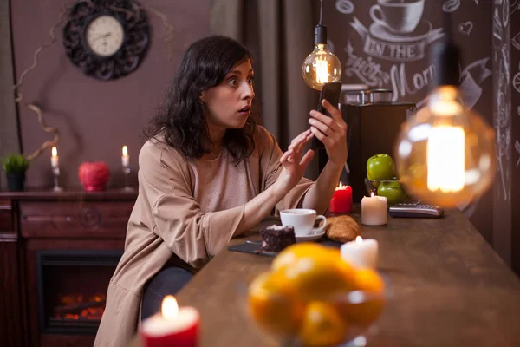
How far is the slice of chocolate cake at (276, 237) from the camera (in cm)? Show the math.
Endpoints: (260, 240), (295, 240)
True span ≈ 8.8 cm
Span in the image = 295 - 260 = 35 px
Focal length ≈ 580 px
Depth = focal length · true span / span in the image = 580 · 8.8 / 35 = 145.8 cm
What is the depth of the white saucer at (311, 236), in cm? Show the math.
Endpoints: (295, 239), (324, 235)
True span ≈ 7.9 cm
Span in the image = √((324 - 295)² + (239 - 235)²) = 29 px
Depth = focal length · true span / span in the image = 580 · 7.9 / 29 = 158.0 cm
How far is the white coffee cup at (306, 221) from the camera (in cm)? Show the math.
Endpoints: (281, 222), (326, 222)
True span ≈ 12.7 cm
Span in the image = 326 - 281 = 45 px
Depth = focal length · true span / span in the image = 580 · 12.7 / 45 = 163.7 cm
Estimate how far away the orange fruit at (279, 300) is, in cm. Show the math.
Endpoints: (251, 282), (297, 331)
True span ≈ 8.2 cm
Span in the image = √((297 - 251)² + (331 - 282)²) = 67 px
Depth = focal length · true span / span in the image = 580 · 8.2 / 67 = 71.0 cm
